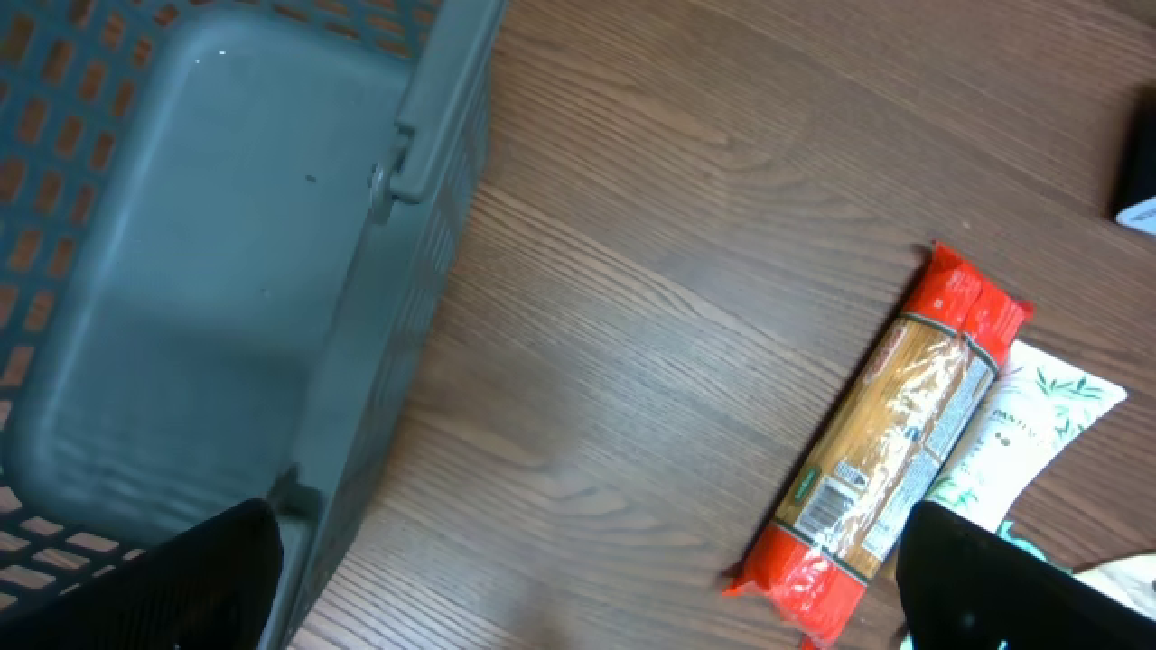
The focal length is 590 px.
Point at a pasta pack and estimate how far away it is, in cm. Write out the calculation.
Position in the image: (894, 443)
Opposite edges: (781, 613), (984, 278)
Size in the image = sqrt((984 - 781)^2 + (613 - 278)^2) = 392 px
Physical size ≈ 28.0 cm
Depth = focal length * physical size / size in the image = 590 * 28.0 / 392 = 42.1 cm
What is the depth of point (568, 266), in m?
0.44
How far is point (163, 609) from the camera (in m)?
0.07
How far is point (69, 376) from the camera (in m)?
0.39
